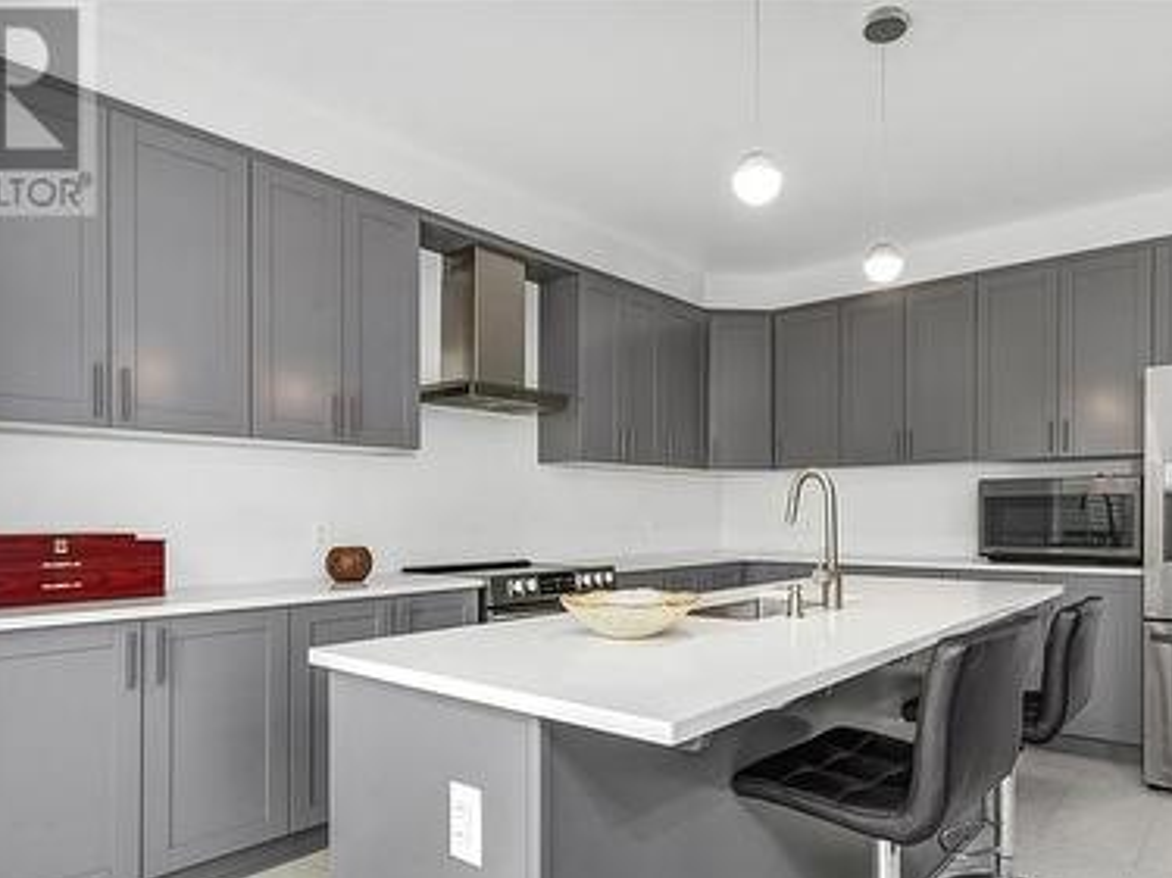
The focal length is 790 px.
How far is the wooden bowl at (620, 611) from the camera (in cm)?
173.8
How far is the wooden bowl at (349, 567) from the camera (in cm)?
312.3
